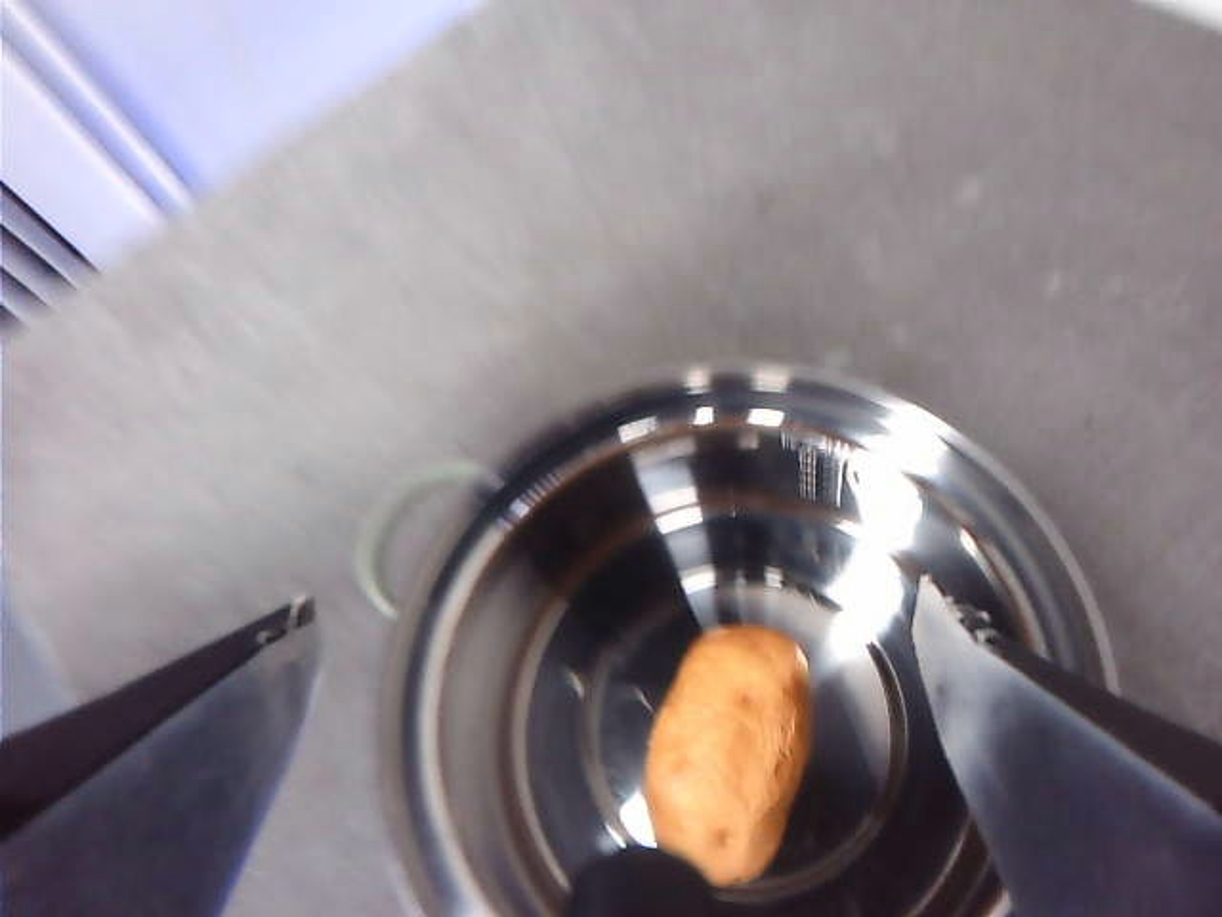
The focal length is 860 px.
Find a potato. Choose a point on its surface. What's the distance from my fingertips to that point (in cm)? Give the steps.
Where the fingertips would meet: at (625, 622), depth ≈ 13.4 cm
Potato: at (728, 755), depth ≈ 30.0 cm
Forward = object depth - fingertip depth = 30.0 - 13.4 = 16.6 cm
Right of the fingertips ≈ 3.6 cm
Down from the fingertips ≈ 7.8 cm
Distance = √(forward² + right² + down²) = √(16.6² + 3.6² + 7.8²) = 18.7 cm
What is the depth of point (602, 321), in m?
0.532
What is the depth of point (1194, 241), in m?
0.477
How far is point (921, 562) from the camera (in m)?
0.333
